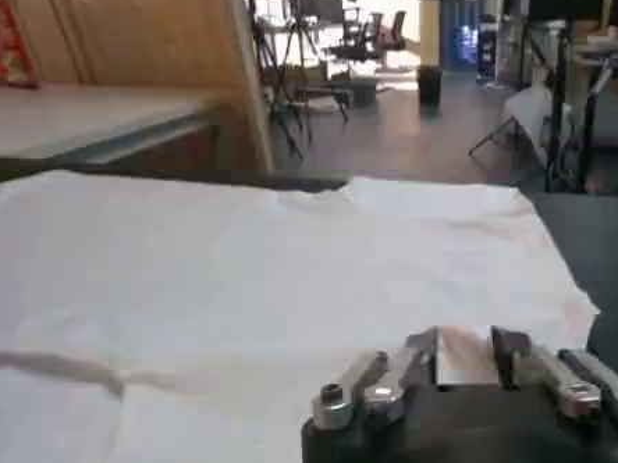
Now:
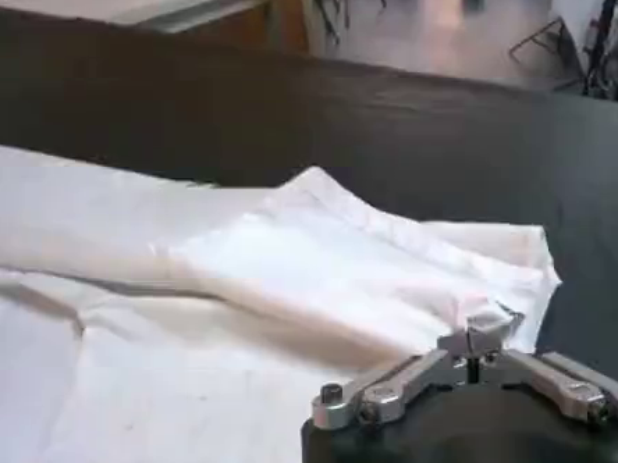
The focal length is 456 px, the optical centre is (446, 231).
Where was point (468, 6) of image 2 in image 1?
[425, 114]
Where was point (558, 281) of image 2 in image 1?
out of view
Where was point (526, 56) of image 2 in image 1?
[486, 155]
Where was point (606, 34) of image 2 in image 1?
[559, 128]
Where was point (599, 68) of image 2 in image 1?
[557, 160]
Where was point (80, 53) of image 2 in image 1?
out of view
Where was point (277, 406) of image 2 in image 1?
out of view
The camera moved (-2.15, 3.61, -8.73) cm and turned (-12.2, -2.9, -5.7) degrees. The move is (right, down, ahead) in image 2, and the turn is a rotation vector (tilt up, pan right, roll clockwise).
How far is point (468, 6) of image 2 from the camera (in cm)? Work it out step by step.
In image 1: (425, 114)
Lens distortion: small
Without the rotation = (425, 114) rotated by (12.2, 2.9, 5.7) degrees = (465, 2)
Shift in y = 2 - 6 = -4 px, too small to triangulate
Depth: about 435.1 cm
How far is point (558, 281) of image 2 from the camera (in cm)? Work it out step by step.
In image 1: out of view, so can't triangulate
Depth: about 29.0 cm
